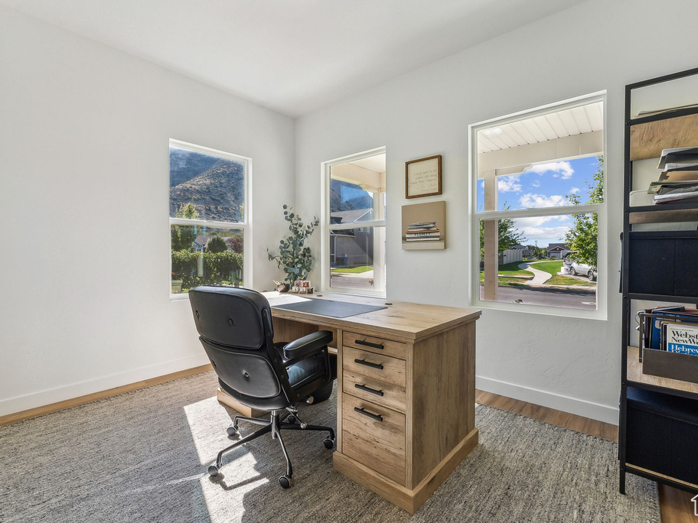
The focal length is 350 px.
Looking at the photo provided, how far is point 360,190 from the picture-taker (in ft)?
12.6

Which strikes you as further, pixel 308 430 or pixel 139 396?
pixel 139 396

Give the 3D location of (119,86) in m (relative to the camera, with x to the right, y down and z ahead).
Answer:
(-1.93, -1.47, 2.83)

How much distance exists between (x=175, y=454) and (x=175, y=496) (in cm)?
37

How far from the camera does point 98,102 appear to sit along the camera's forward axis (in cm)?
271

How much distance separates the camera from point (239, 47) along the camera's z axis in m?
2.81

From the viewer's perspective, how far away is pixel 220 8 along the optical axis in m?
2.35

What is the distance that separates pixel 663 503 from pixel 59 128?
4.26 metres

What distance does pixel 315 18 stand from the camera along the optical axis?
2.50 m

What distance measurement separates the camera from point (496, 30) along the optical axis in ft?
8.85

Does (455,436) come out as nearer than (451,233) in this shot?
Yes

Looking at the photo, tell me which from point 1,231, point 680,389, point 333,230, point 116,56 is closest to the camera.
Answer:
point 680,389

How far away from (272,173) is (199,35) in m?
1.65

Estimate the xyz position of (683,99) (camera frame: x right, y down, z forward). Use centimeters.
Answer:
(194, -94, 211)

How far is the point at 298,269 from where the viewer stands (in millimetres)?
4007

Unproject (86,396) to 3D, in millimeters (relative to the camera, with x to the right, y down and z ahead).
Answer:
(-2071, 1066, 2639)

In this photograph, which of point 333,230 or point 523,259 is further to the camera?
point 333,230

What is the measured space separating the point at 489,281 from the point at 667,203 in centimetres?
145

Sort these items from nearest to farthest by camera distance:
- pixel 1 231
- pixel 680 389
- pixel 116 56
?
pixel 680 389
pixel 1 231
pixel 116 56

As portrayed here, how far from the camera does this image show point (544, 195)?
8.84 feet

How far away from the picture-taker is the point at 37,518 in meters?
1.44

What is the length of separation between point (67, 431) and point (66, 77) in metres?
2.56

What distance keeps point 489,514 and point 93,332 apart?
296 centimetres
